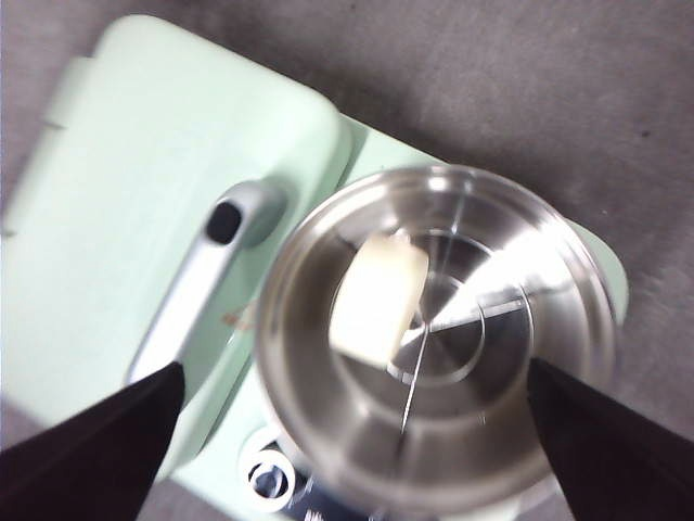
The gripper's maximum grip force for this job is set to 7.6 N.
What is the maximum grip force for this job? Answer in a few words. 7.6 N
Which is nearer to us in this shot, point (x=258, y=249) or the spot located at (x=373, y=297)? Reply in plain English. Of the spot located at (x=373, y=297) and point (x=258, y=249), the one nearer the lens is the spot located at (x=373, y=297).
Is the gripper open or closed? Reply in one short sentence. The gripper is open.
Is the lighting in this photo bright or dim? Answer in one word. Bright
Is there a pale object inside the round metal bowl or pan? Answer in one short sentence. Yes, a pale object is inside it.
